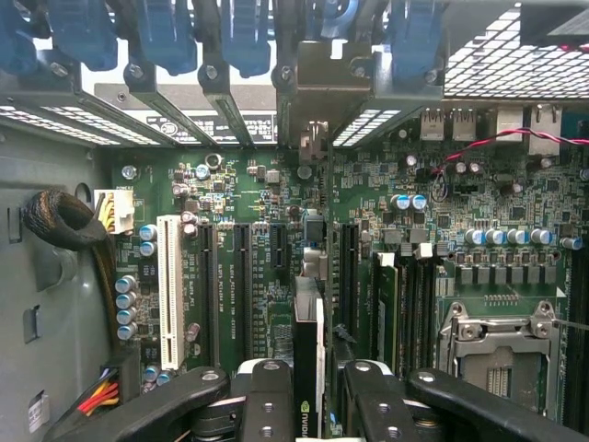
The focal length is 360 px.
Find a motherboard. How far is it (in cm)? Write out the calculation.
Pixel: (444, 275)
Opposite edges: (116, 244), (569, 275)
Size in the image = √((569 - 116)² + (275 - 244)²) = 454 px
Physical size ≈ 27.3 cm
Distance = focal length · physical size / size in the image = 360 · 27.3 / 454 = 21.6 cm
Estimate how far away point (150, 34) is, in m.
0.085
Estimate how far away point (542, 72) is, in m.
0.138
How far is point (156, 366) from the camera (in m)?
0.211
